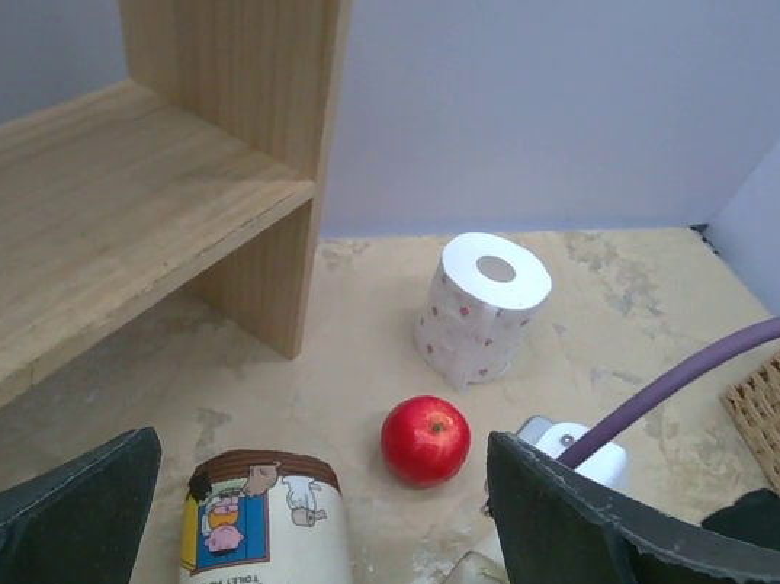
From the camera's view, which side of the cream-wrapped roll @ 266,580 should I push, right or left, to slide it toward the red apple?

left

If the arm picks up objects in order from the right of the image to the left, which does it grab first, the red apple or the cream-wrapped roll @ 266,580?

the red apple

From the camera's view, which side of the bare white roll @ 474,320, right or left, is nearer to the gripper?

left

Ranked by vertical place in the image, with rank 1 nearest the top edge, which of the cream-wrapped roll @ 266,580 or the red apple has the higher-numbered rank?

the cream-wrapped roll

